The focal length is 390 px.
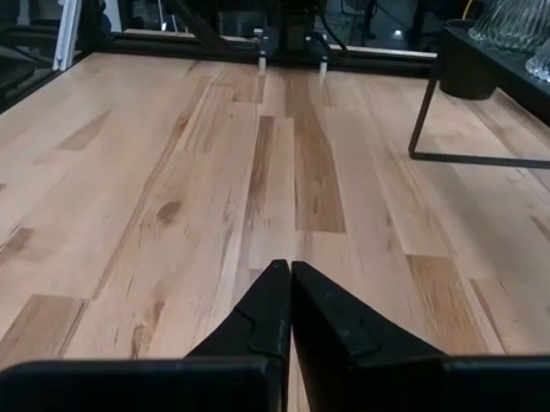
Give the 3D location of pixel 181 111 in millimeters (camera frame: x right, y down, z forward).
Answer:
(-125, -126, 509)

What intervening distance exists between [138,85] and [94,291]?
0.41 metres

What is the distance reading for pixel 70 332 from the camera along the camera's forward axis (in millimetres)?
232

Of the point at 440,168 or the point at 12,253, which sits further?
the point at 440,168

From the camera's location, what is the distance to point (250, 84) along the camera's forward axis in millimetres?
614

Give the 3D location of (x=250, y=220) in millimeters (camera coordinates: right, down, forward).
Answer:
(-22, 13, 337)

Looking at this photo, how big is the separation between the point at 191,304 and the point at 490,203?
0.31 meters

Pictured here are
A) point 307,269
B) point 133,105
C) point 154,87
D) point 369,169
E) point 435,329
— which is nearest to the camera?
point 307,269

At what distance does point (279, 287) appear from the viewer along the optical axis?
3.36 inches

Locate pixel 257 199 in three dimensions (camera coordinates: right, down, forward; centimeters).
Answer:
(-1.7, -0.6, 36.2)

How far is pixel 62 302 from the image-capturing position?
0.813ft

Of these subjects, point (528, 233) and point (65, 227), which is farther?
point (528, 233)

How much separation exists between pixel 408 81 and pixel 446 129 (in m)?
0.20

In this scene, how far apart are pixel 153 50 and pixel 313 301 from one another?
0.73 m

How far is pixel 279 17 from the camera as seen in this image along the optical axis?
0.67m

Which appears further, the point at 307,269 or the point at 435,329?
the point at 435,329

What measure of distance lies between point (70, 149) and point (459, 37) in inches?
15.79

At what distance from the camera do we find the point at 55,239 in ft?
0.96

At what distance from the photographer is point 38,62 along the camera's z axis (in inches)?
24.61

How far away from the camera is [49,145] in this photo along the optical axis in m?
0.41

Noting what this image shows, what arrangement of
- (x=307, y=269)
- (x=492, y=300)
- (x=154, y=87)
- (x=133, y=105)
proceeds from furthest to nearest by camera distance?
(x=154, y=87) → (x=133, y=105) → (x=492, y=300) → (x=307, y=269)

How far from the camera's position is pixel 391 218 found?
0.36 m

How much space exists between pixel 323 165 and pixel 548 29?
0.22 metres
